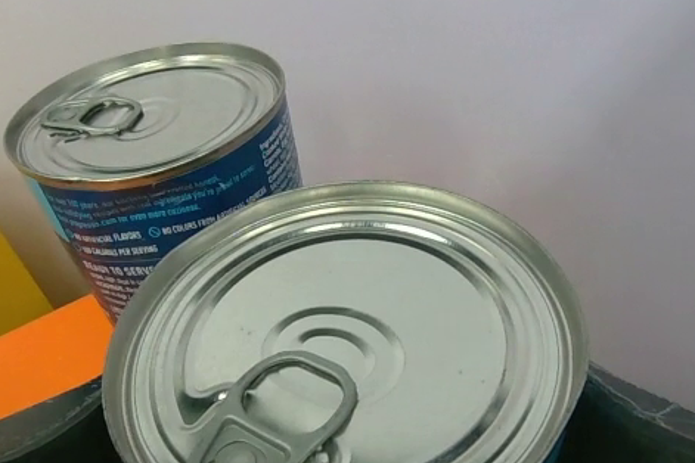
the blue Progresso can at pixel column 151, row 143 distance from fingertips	3 in
